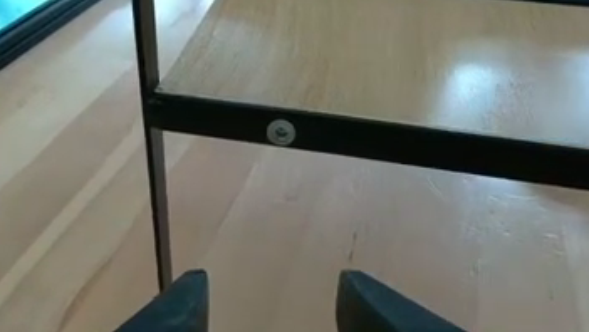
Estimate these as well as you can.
**Estimate depth: the point at (411,141). Reply in plain English.**
The z-distance from the camera to the point at (411,141) is 5.3 inches.

**Who is nearer to the camera, the point at (470,255) or the point at (99,56)? Reply in plain English.**
Comparing the point at (470,255) with the point at (99,56), the nearer to the camera is the point at (470,255).

**closest to cam between the point at (314,93) and the point at (519,297)? Reply in plain English.**
In the comparison between the point at (314,93) and the point at (519,297), the closer to the camera is the point at (314,93).

**Is the distance from the camera to the point at (262,183) greater than the distance to the point at (395,113)? True or false?**
true

